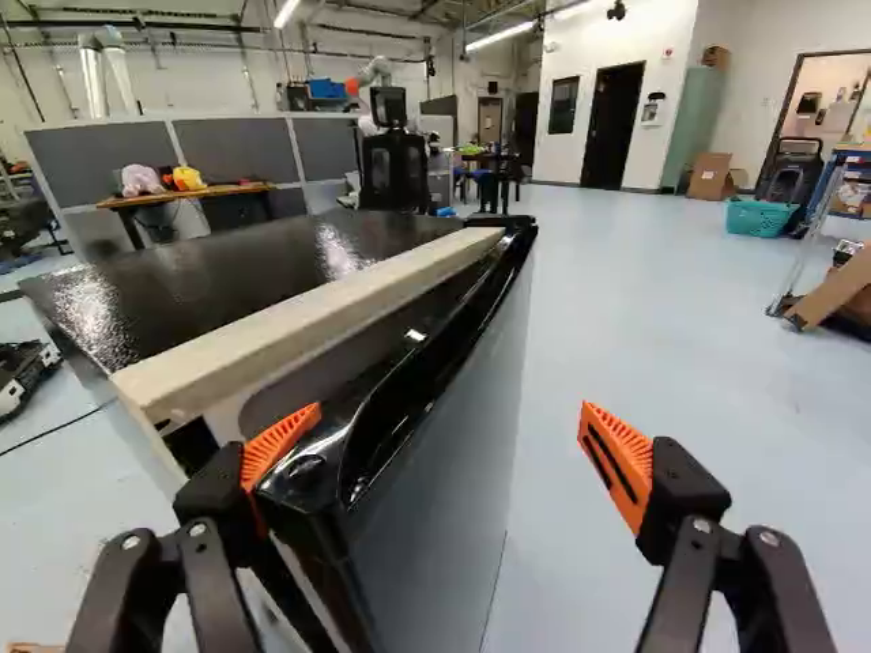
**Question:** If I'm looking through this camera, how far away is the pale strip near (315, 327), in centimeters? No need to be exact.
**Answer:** About 23 centimeters from the camera.

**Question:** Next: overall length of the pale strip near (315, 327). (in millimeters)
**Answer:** I'd put the pale strip near (315, 327) at 348 millimeters.

